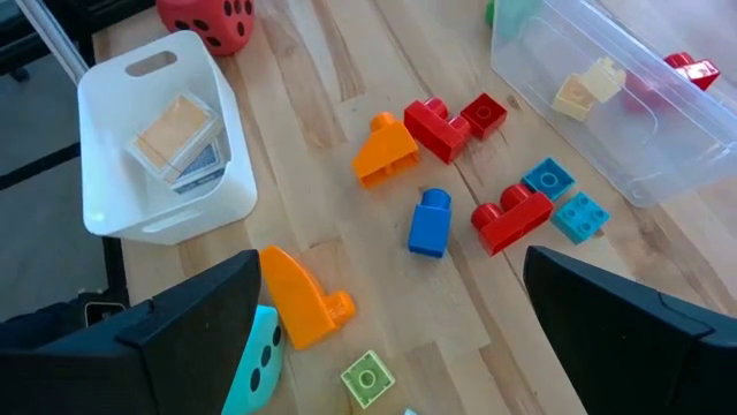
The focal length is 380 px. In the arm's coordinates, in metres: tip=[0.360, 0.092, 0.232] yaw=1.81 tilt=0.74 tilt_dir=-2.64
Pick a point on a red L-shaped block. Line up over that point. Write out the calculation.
Red L-shaped block: at (514, 217)
Where the gripper would land: (442, 318)
Offset right in the image: about 0.067 m
Offset up in the image: about 0.079 m
Image right, in the arm's axes = (cos(yaw), sin(yaw)) = (cos(1.81), sin(1.81)) = (-0.237, 0.972)
Image up, in the arm's axes = (-sin(yaw), cos(yaw)) = (-0.972, -0.237)
Move = offset right * image right + offset up * image up = 0.067 * (-0.237, 0.972) + 0.079 * (-0.972, -0.237) = (-0.093, 0.046) m
Target = tip + move = (0.360, 0.092) + (-0.093, 0.046) = (0.267, 0.138) m
Distance to move = sqrt((-0.093)^2 + 0.046^2) = 0.104 m
Lined up to begin with (within 0.02 m)? 0.104 >= 0.02, so no
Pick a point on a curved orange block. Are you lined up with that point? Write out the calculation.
Curved orange block: at (302, 296)
Where the gripper would land: (442, 318)
Offset right in the image: about -0.117 m
Offset up in the image: about 0.017 m
Image right, in the arm's axes = (cos(yaw), sin(yaw)) = (cos(1.81), sin(1.81)) = (-0.237, 0.972)
Image up, in the arm's axes = (-sin(yaw), cos(yaw)) = (-0.972, -0.237)
Move = offset right * image right + offset up * image up = -0.117 * (-0.237, 0.972) + 0.017 * (-0.972, -0.237) = (0.011, -0.118) m
Target = tip + move = (0.360, 0.092) + (0.011, -0.118) = (0.371, -0.026) m
Distance to move = sqrt(0.011^2 + (-0.118)^2) = 0.119 m
Lined up (within 0.02 m)? 0.119 >= 0.02, so no
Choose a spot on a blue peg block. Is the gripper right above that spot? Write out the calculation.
Blue peg block: at (428, 223)
Where the gripper would land: (442, 318)
Offset right in the image: about -0.005 m
Offset up in the image: about 0.078 m
Image right, in the arm's axes = (cos(yaw), sin(yaw)) = (cos(1.81), sin(1.81)) = (-0.237, 0.972)
Image up, in the arm's axes = (-sin(yaw), cos(yaw)) = (-0.972, -0.237)
Move = offset right * image right + offset up * image up = -0.005 * (-0.237, 0.972) + 0.078 * (-0.972, -0.237) = (-0.075, -0.023) m
Target = tip + move = (0.360, 0.092) + (-0.075, -0.023) = (0.285, 0.069) m
Distance to move = sqrt((-0.075)^2 + (-0.023)^2) = 0.078 m
Lined up (within 0.02 m)? 0.078 >= 0.02, so no
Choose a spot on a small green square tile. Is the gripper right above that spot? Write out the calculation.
Small green square tile: at (367, 377)
Where the gripper would land: (442, 318)
Offset right in the image: about -0.062 m
Offset up in the image: about -0.048 m
Image right, in the arm's axes = (cos(yaw), sin(yaw)) = (cos(1.81), sin(1.81)) = (-0.237, 0.972)
Image up, in the arm's axes = (-sin(yaw), cos(yaw)) = (-0.972, -0.237)
Move = offset right * image right + offset up * image up = -0.062 * (-0.237, 0.972) + (-0.048) * (-0.972, -0.237) = (0.061, -0.049) m
Target = tip + move = (0.360, 0.092) + (0.061, -0.049) = (0.421, 0.043) m
Distance to move = sqrt(0.061^2 + (-0.049)^2) = 0.078 m
Lined up (within 0.02 m)? 0.078 >= 0.02, so no
